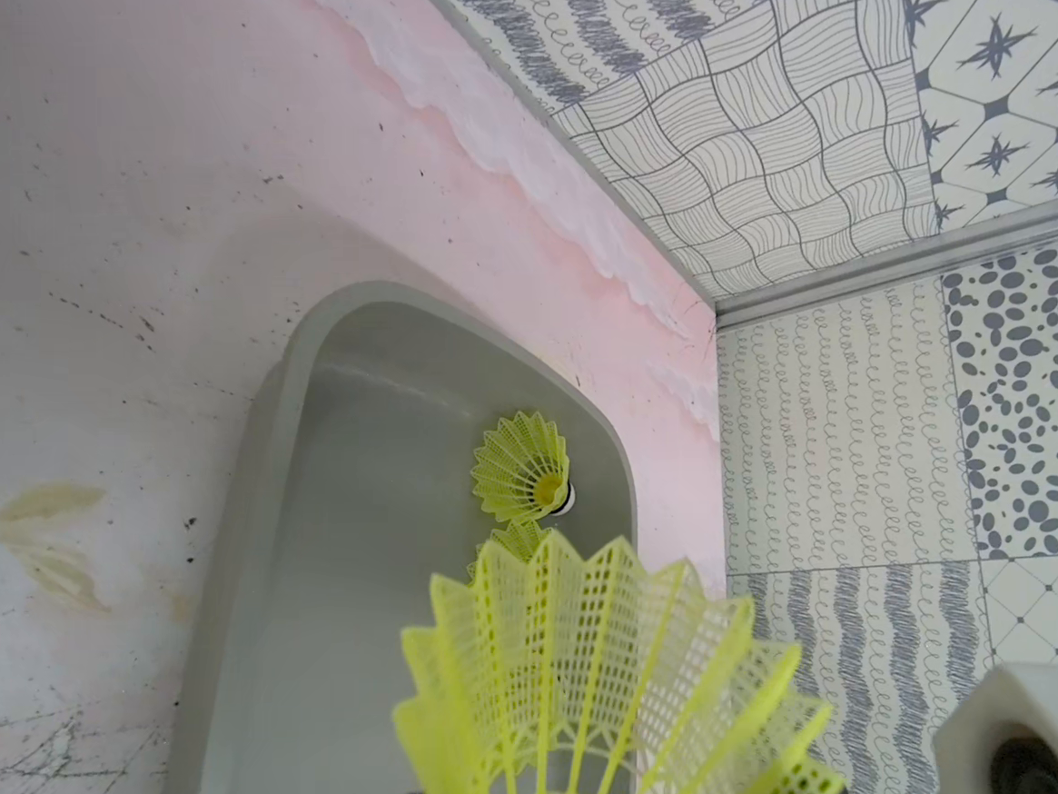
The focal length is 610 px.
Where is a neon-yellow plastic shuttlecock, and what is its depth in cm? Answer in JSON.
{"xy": [520, 471], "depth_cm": 38.2}
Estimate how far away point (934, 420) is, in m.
0.707
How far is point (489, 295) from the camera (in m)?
0.415
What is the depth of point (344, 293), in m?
0.242
